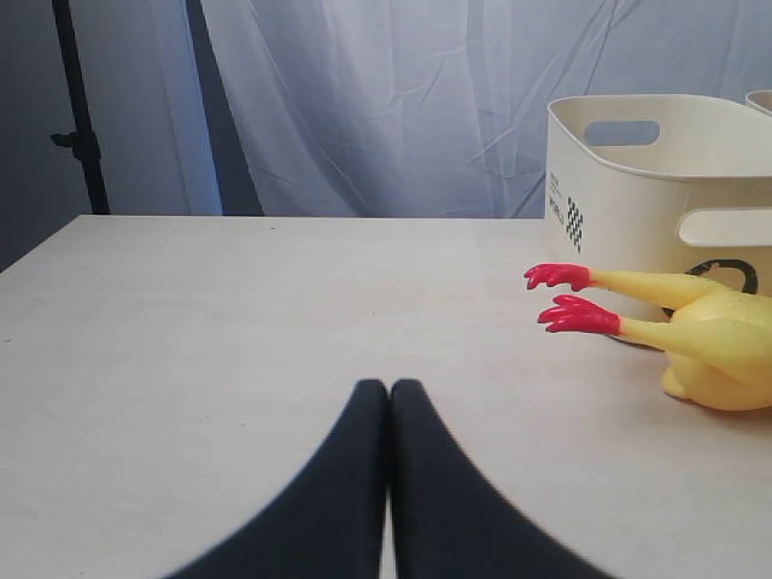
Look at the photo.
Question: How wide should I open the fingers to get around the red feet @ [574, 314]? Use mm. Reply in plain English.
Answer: Around 20 millimetres, I'd say.

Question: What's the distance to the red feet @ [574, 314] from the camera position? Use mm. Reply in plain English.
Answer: That's 353 millimetres.

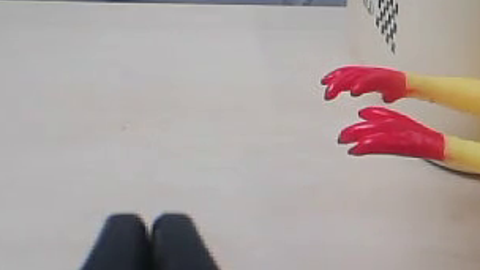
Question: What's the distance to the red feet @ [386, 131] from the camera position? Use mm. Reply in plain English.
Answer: That's 354 millimetres.

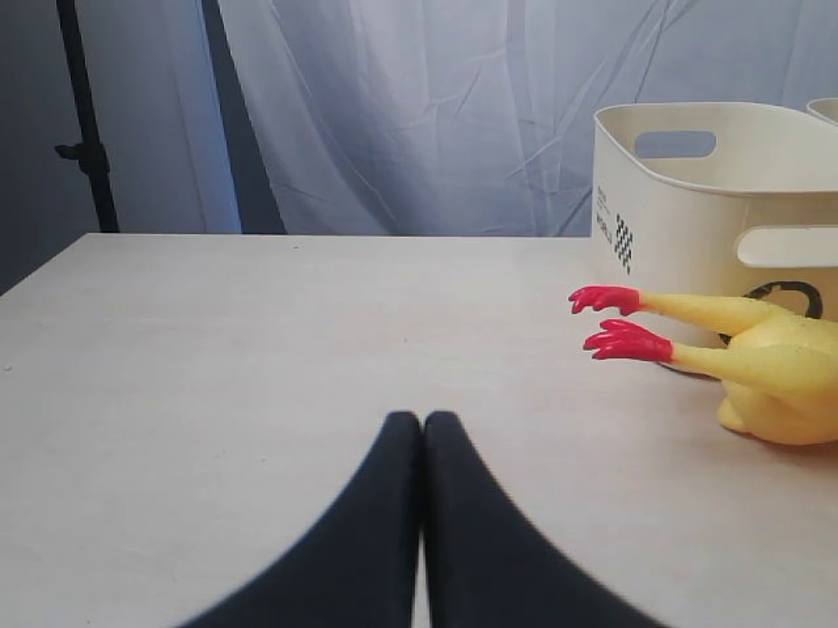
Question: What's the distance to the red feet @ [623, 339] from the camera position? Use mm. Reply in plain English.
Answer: That's 353 millimetres.

